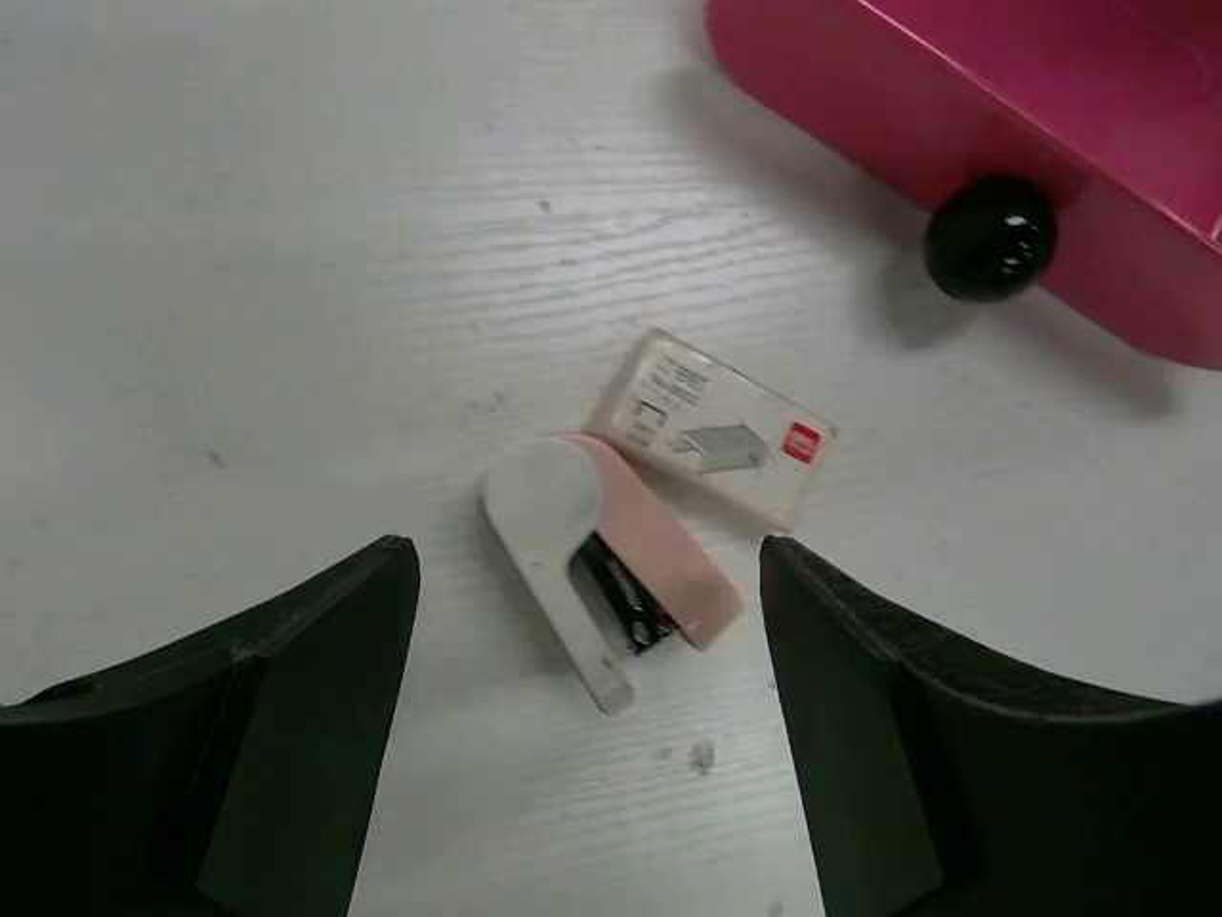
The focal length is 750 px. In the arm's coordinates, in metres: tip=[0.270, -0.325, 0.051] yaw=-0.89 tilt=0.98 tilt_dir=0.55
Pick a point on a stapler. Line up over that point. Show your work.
Stapler: pixel (566, 501)
Where the gripper would land: (576, 548)
Gap right in the image ≈ -0.003 m
Gap up in the image ≈ 0.011 m
Image right, in the arm's axes = (cos(yaw), sin(yaw)) = (cos(-0.89), sin(-0.89)) = (0.629, -0.777)
Image up, in the arm's axes = (-sin(yaw), cos(yaw)) = (0.777, 0.629)
Move = gap right × image right + gap up × image up = -0.003 × (0.629, -0.777) + 0.011 × (0.777, 0.629) = (0.007, 0.009) m
Target = tip + move = (0.270, -0.325) + (0.007, 0.009) = (0.277, -0.316) m
Distance to move = √(0.007² + 0.009²) = 0.011 m
Lined up already (within 0.02 m)? 0.011 < 0.02, so yes
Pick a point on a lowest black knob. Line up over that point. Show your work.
Lowest black knob: pixel (990, 239)
Where the gripper would land: (576, 548)
Gap right in the image ≈ 0.098 m
Gap up in the image ≈ 0.073 m
Image right, in the arm's axes = (cos(yaw), sin(yaw)) = (cos(-0.89), sin(-0.89)) = (0.629, -0.777)
Image up, in the arm's axes = (-sin(yaw), cos(yaw)) = (0.777, 0.629)
Move = gap right × image right + gap up × image up = 0.098 × (0.629, -0.777) + 0.073 × (0.777, 0.629) = (0.118, -0.030) m
Target = tip + move = (0.270, -0.325) + (0.118, -0.030) = (0.388, -0.355) m
Distance to move = √(0.118² + (-0.030)²) = 0.122 m
Lined up already (within 0.02 m)? 0.122 ≥ 0.02, so no
